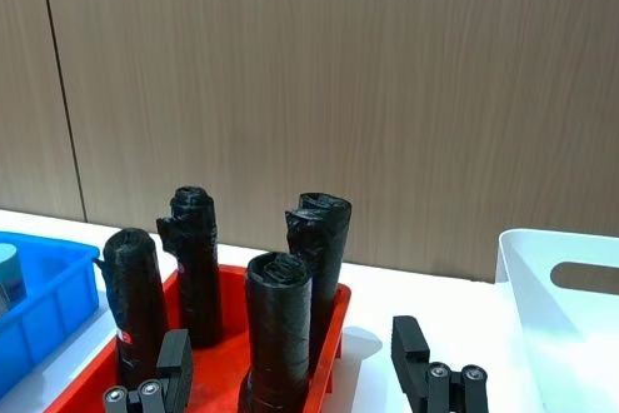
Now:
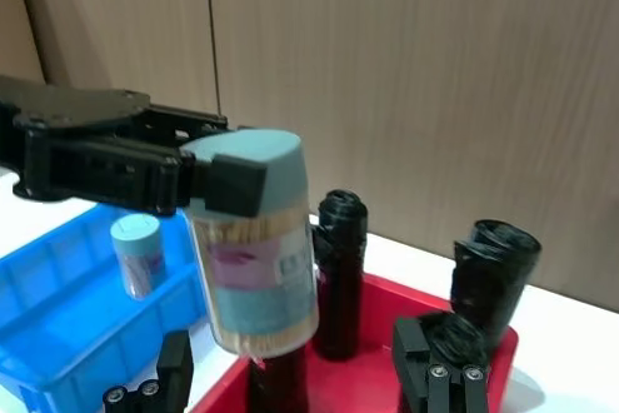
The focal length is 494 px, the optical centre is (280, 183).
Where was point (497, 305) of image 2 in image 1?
[325, 259]
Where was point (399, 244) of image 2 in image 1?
[256, 250]
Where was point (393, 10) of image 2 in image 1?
[224, 41]
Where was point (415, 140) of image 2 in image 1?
[257, 152]
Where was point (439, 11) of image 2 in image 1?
[261, 40]
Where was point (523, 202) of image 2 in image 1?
[349, 193]
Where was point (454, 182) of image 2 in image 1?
[294, 185]
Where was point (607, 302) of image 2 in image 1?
[425, 268]
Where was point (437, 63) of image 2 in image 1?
[265, 83]
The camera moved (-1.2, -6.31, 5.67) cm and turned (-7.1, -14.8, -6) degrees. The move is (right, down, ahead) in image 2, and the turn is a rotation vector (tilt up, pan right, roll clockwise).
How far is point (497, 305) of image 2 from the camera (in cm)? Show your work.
In image 1: (325, 259)
Lens distortion: small
Without the rotation = (325, 259) rotated by (7.1, 14.8, 6) degrees = (453, 211)
Shift in y = 211 - 305 = -94 px
Pixels from centre = 211 - 183 = 28 px
Depth = (focal length · move down - pixels from centre · move ahead) / shift = (494 · (-6.31) - 28 · 5.67) / (-94) = (-3117.14 - 158.76) / (-94) = -3275.9 / (-94) = 34.9 cm
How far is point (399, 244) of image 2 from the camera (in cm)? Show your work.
In image 1: (256, 250)
Lens distortion: small
Without the rotation = (256, 250) rotated by (7.1, 14.8, 6) degrees = (381, 193)
Shift in y = 193 - 244 = -51 px
Pixels from centre = 193 - 183 = 10 px
Depth = (focal length · move down - pixels from centre · move ahead) / shift = (494 · (-6.31) - 10 · 5.67) / (-51) = (-3117.14 - 56.7) / (-51) = -3173.84 / (-51) = 62.2 cm
